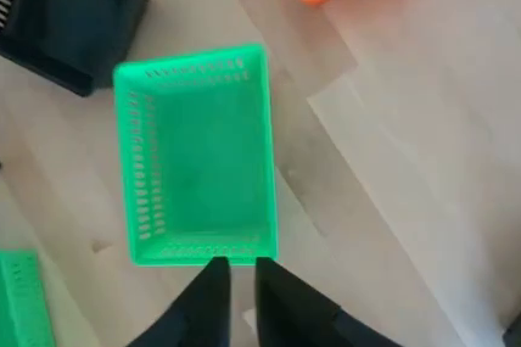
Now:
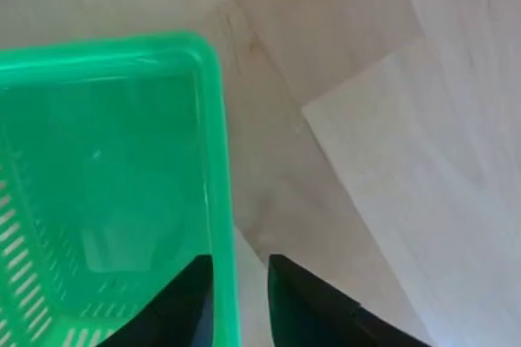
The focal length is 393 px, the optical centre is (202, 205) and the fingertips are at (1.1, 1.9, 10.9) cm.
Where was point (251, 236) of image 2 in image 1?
[284, 171]
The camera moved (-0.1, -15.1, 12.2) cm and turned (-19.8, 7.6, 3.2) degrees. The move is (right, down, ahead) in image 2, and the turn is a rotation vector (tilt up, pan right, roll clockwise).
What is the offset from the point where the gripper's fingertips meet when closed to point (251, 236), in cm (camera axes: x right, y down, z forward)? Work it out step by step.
In image 1: (284, 171)
Lens distortion: small
Corrected for the turn = (284, 171) rotated by (19.8, -7.6, -3.2) degrees = (229, 22)
Disparity in y = 22 - 236 = -214 px
Pixels from centre = 22 - 205 = -183 px
Depth = (focal length * move down - pixels from centre * move ahead) / disparity = (393 * (-15.1) - (-183) * 12.2) / (-214) = (-5934.3 - (-2232.6)) / (-214) = -3701.7 / (-214) = 17.3 cm
Right of the camera = (x - centre x) * depth / focal length = (251 - 202) * 17.3 / 393 = 2.2 cm
Down from the camera = (y - centre y) * depth / focal length = (236 - 205) * 17.3 / 393 = 1.4 cm
Offset = (right, down, depth) - fingertips = (2.2, 1.4, 17.3) - (1.1, 1.9, 10.9) = (1.1, -0.5, 6.4) cm
Between the fingers? no
